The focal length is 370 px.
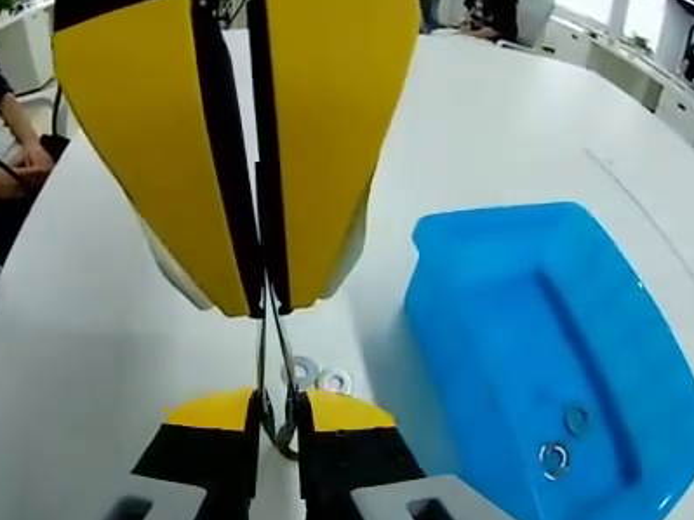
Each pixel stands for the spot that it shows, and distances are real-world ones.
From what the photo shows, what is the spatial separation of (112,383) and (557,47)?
367.2cm

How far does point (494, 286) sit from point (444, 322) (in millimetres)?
78

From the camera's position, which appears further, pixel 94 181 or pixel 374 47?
pixel 94 181

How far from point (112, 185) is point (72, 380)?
158mm

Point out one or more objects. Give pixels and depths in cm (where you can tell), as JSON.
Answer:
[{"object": "tweezers", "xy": [270, 359]}, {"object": "loose washers", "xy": [333, 381], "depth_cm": 15.9}, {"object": "blue container", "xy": [489, 270], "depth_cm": 19.8}]

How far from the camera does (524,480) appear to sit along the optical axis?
3.63 inches

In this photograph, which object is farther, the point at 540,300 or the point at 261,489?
the point at 540,300

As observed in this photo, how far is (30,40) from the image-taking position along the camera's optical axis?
1747 millimetres

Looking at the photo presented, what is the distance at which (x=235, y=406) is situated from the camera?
0.304 ft

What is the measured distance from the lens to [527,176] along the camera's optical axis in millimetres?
304

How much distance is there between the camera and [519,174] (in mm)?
303

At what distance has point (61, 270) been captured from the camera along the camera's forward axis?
6.72 inches

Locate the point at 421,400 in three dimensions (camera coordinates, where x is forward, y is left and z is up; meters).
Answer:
(0.157, -0.036, -0.064)

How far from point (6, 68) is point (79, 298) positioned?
11.650 ft

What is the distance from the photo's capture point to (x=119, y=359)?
0.145 m

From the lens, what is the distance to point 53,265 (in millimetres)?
171

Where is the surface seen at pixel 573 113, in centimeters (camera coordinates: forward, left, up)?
(46.0, -36.1, 20.9)

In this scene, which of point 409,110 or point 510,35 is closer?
point 409,110
